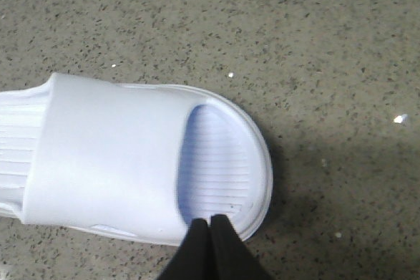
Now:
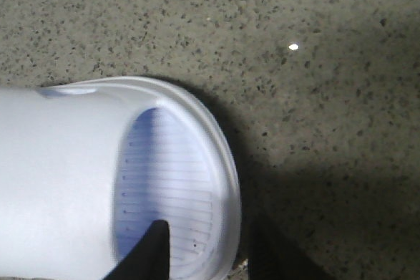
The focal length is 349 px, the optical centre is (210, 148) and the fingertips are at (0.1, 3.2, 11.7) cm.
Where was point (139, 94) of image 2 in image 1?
[192, 93]
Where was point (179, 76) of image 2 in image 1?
[214, 91]
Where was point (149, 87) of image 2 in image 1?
[198, 91]
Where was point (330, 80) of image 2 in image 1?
[328, 103]
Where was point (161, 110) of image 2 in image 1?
[206, 108]
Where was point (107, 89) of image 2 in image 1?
[166, 88]
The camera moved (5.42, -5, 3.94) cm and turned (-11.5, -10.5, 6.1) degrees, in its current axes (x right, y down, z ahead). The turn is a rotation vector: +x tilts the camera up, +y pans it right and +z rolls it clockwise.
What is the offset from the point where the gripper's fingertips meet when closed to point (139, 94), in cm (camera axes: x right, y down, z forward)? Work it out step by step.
Same point in image 1: (192, 93)
Lens distortion: small
Without the rotation = (192, 93) rotated by (11.5, 10.5, -6.1) degrees = (247, 16)
Parallax in x = 247 - 139 = 108 px
Pixels from centre = 247 - 210 = 37 px
Depth = (focal length × move right - pixels from centre × move ahead) / parallax = (349 × 5.42 - 37 × 3.94) / 108 = (1891.58 - 145.78) / 108 = 1745.8 / 108 = 16.2 cm
Right of the camera = (x - centre x) × depth / focal length = (139 - 210) × 16.2 / 349 = -3.3 cm
Down from the camera = (y - centre y) × depth / focal length = (94 - 148) × 16.2 / 349 = -2.5 cm
Offset = (right, down, depth) - fingertips = (-3.3, -2.5, 16.2) - (0.1, 3.2, 11.7) = (-3.4, -5.7, 4.5) cm
If I closed now, would that point be between the fingertips? no
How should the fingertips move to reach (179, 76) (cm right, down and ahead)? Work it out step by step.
Same point in image 1: (214, 91)
Lens distortion: small
Without the rotation = (214, 91) rotated by (11.5, 10.5, -6.1) degrees = (270, 10)
Parallax in x = 270 - 179 = 91 px
Pixels from centre = 270 - 210 = 60 px
Depth = (focal length × move right - pixels from centre × move ahead) / parallax = (349 × 5.42 - 60 × 3.94) / 91 = (1891.58 - 236.4) / 91 = 1655.18 / 91 = 18.2 cm
Right of the camera = (x - centre x) × depth / focal length = (179 - 210) × 18.2 / 349 = -1.6 cm
Down from the camera = (y - centre y) × depth / focal length = (76 - 148) × 18.2 / 349 = -3.8 cm
Offset = (right, down, depth) - fingertips = (-1.6, -3.8, 18.2) - (0.1, 3.2, 11.7) = (-1.7, -7.0, 6.5) cm
If I closed now, would that point be between the fingertips? no
